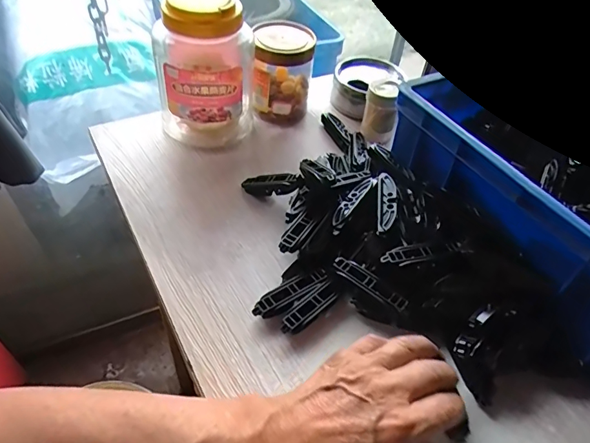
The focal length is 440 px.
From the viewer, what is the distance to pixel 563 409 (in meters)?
0.37

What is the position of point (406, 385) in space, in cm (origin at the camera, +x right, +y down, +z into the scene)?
(7.8, 11.4, 30.8)

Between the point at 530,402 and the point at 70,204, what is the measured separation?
0.99m

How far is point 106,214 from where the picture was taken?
1119mm

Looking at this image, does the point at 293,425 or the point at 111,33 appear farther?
the point at 111,33

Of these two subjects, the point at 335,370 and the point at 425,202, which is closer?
the point at 335,370

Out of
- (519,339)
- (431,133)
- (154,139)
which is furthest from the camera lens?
(154,139)

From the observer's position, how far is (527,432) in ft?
1.16

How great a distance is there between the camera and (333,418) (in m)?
0.30

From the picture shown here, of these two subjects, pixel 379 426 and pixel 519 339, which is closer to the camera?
pixel 379 426

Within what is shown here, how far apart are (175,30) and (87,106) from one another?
0.69 m

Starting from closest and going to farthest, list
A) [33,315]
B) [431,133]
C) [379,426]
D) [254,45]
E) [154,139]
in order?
[379,426], [431,133], [254,45], [154,139], [33,315]

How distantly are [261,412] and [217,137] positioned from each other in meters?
0.36

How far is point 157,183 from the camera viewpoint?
0.52 m

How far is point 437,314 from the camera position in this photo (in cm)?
39.3

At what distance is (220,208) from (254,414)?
256 mm

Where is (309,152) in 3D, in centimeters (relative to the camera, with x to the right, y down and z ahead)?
(2.0, -9.4, 59.8)

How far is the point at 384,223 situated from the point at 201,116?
0.26 m

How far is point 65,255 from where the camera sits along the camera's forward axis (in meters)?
1.12

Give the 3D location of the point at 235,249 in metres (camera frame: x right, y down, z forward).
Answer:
(-0.062, 0.029, 0.460)

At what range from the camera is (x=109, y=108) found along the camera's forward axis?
3.526ft

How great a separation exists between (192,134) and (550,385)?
1.546 ft

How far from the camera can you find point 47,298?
3.805 feet
